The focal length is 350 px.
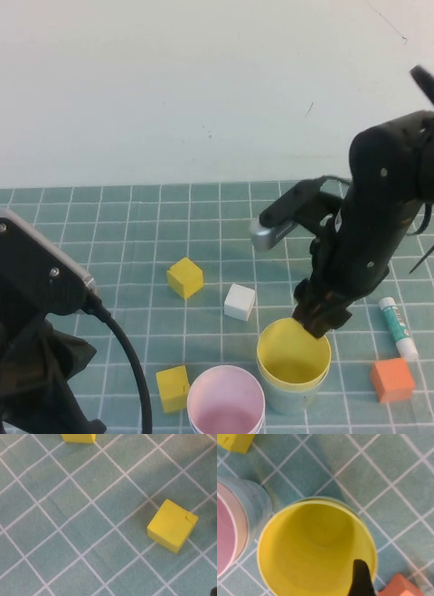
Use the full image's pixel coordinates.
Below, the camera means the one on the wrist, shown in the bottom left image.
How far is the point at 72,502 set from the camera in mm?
388

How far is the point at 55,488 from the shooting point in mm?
396

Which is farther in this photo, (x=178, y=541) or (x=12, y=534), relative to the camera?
(x=12, y=534)

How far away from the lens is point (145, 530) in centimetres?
36.8

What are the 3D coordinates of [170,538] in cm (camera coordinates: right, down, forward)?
(5.8, 2.2, 32.6)

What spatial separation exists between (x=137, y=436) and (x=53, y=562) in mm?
170

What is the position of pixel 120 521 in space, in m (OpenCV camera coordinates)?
(0.013, 0.007, 0.375)

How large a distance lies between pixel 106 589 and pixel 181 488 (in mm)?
132

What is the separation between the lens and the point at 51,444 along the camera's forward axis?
41.3cm

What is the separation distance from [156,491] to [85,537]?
0.298 ft

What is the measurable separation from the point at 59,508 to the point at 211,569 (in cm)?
17.2

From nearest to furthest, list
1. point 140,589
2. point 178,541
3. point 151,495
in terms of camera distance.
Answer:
point 178,541 < point 140,589 < point 151,495

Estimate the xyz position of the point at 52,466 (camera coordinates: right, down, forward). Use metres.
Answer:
(-0.065, -0.056, 0.405)

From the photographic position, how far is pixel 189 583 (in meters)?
0.347

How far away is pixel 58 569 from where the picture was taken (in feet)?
1.209

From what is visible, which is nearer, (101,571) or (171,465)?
(101,571)

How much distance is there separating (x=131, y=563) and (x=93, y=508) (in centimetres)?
7.4

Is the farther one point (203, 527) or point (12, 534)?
point (12, 534)

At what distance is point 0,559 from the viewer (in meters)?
0.380

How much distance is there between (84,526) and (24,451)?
12.0 centimetres

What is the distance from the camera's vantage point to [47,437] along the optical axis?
41.7 centimetres

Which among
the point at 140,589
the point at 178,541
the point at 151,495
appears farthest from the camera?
the point at 151,495

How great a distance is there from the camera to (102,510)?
381mm
